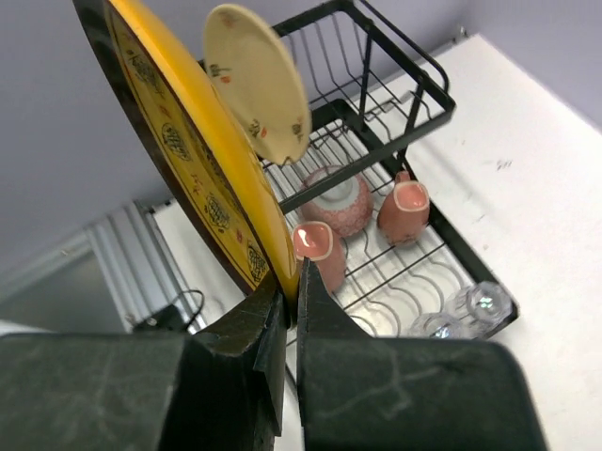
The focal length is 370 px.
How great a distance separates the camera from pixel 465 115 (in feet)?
2.12

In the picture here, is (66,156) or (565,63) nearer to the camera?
(66,156)

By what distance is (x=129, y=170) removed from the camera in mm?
568

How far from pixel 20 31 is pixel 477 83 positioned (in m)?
0.67

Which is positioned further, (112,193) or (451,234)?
(112,193)

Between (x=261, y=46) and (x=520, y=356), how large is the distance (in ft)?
1.60

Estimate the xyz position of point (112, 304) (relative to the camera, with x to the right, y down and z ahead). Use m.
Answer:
(-0.298, 0.124, 0.558)

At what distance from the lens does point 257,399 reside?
61 mm

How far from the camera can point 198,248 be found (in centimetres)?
58.6

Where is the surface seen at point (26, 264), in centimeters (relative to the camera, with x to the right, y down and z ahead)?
(-45.2, 6.6, 58.7)

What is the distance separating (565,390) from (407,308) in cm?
21.4

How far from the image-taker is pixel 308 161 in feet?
2.03

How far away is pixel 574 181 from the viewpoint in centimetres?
57.6

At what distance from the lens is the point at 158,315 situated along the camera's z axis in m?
0.54

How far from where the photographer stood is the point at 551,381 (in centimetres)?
46.7

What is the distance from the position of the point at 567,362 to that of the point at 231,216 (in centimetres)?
50.4

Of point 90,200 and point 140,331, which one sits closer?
point 140,331

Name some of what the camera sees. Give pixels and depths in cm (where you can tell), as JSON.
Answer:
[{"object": "rack", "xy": [414, 122]}, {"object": "patterned bowl", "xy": [337, 199], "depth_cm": 50.8}, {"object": "cream floral plate", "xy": [259, 80], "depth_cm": 34.7}]
